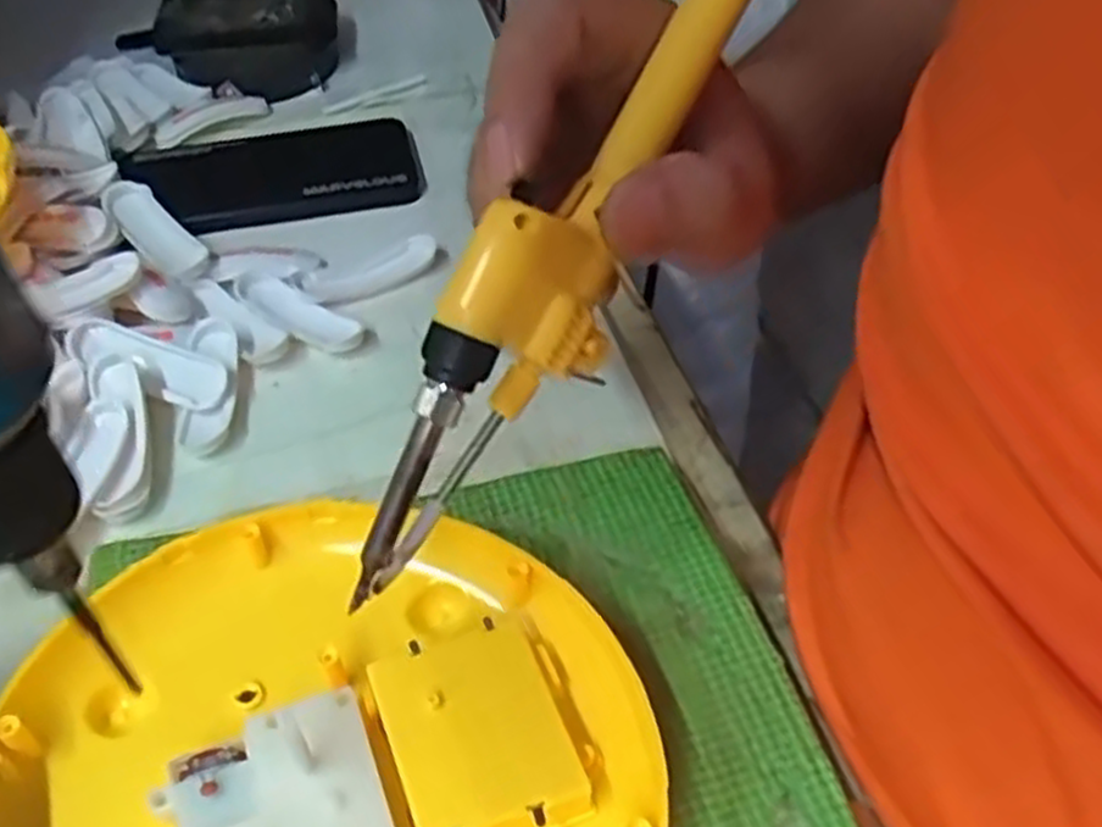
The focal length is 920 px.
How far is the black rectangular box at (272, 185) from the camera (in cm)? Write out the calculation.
Edge pixels: (123, 179), (412, 136)
Actual size ~ 15.8 cm
Size in the image = sqrt((412 - 123)**2 + (179 - 136)**2) = 292 px
Depth = focal length * actual size / size in the image = 920 * 15.8 / 292 = 49.8 cm
